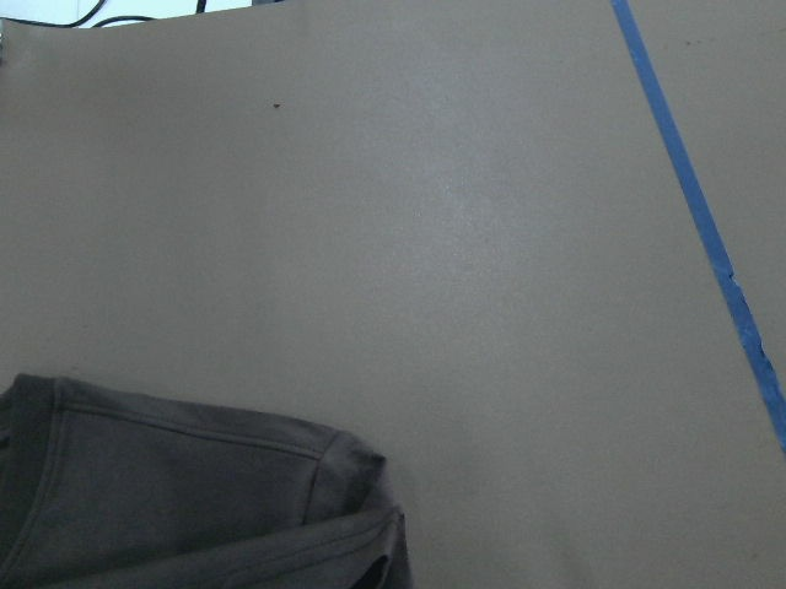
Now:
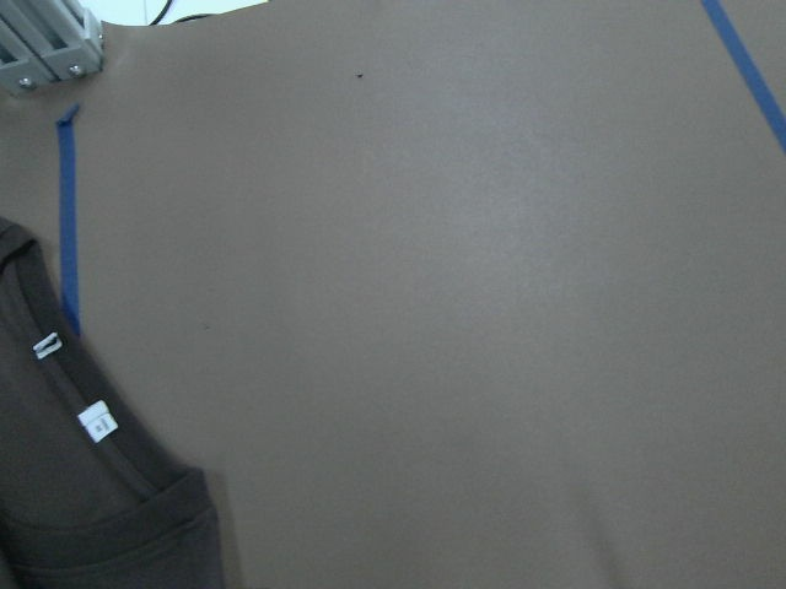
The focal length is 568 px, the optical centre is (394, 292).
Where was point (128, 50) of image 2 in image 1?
[30, 52]
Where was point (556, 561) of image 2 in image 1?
out of view
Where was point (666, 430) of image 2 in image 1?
[551, 519]
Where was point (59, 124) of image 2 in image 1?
out of view
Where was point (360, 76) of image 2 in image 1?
[278, 107]
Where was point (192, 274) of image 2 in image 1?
[67, 309]
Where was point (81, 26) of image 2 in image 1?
out of view
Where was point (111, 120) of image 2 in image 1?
[0, 129]
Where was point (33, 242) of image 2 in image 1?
out of view
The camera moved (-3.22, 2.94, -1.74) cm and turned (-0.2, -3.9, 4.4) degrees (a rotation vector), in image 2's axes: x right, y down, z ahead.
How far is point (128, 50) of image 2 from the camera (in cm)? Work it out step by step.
Same point in image 1: (30, 52)
Lens distortion: small
Without the rotation = (30, 52) rotated by (0.2, 3.9, -4.4) degrees = (65, 86)
Disparity in x = 65 − 128 = -63 px
Pixels from centre = 65 − 394 = -329 px
Depth = (focal length × move right − pixels from centre × move ahead) ÷ disparity = (568 × (-3.22) − (-329) × (-1.74)) ÷ (-63) = (-1828.96 − 572.46) ÷ (-63) = -2401.42 ÷ (-63) = 38.1 cm
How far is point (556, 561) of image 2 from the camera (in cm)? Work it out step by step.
Same point in image 1: out of view, so can't triangulate
Depth ≈ 24.6 cm
